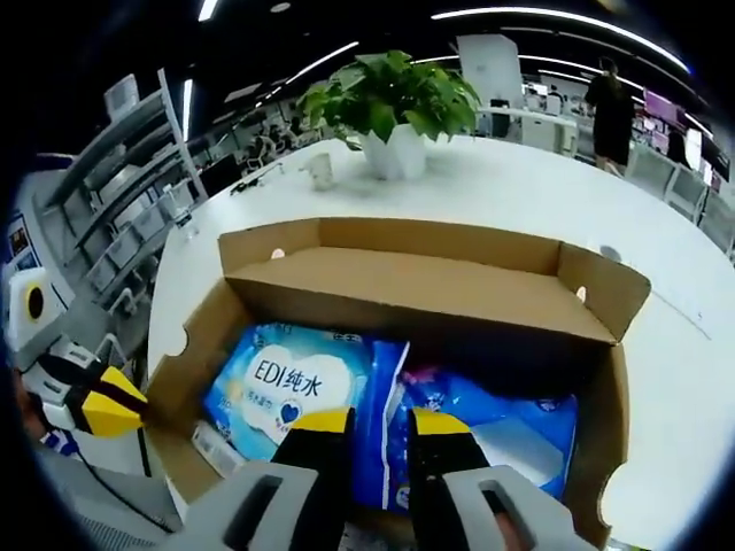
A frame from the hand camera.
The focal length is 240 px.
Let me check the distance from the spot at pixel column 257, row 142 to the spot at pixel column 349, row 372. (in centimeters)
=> Approximately 598.6cm.
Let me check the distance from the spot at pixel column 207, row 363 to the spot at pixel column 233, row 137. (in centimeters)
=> Approximately 644.3cm.
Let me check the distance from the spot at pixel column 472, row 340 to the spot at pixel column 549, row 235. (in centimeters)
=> Approximately 27.0cm.
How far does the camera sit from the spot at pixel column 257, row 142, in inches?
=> Approximately 165.2in.
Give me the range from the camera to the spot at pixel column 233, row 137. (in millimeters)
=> 4136mm from the camera.
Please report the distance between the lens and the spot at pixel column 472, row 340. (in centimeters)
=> The camera is 11.8cm from the spot at pixel column 472, row 340.
